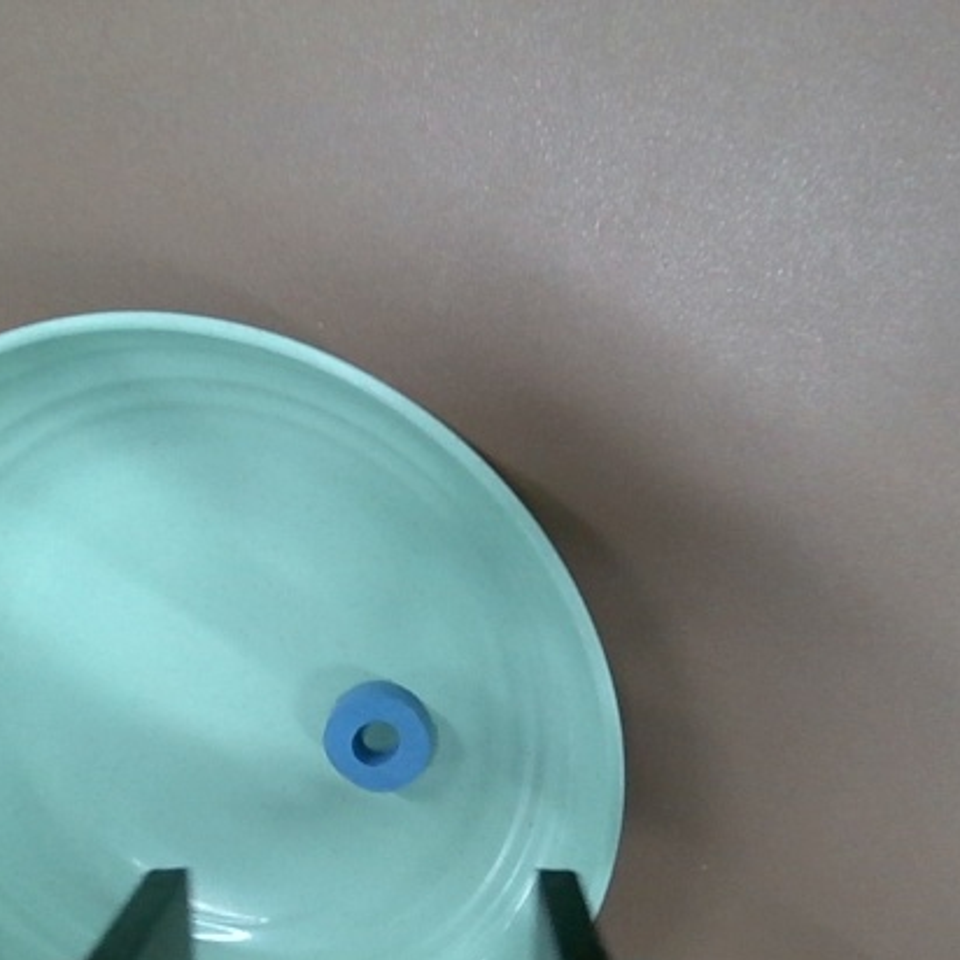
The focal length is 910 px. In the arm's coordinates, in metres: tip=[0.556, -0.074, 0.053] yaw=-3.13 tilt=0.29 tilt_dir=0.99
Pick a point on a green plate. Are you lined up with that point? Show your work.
Green plate: pixel (101, 565)
Going straight down, the gripper lands at: (410, 759)
Gap right in the image ≈ -0.076 m
Gap up in the image ≈ 0.044 m
Image right, in the arm's axes = (cos(yaw), sin(yaw)) = (cos(-3.13), sin(-3.13)) = (-1.000, -0.012)
Image up, in the arm's axes = (-sin(yaw), cos(yaw)) = (0.012, -1.000)
Move = gap right * image right + gap up * image up = -0.076 * (-1.000, -0.012) + 0.044 * (0.012, -1.000) = (0.077, -0.043) m
Target = tip + move = (0.556, -0.074) + (0.077, -0.043) = (0.633, -0.117) m
Distance to move = sqrt(0.077^2 + (-0.043)^2) = 0.088 m
Lined up (within 0.02 m)? 0.088 >= 0.02, so no
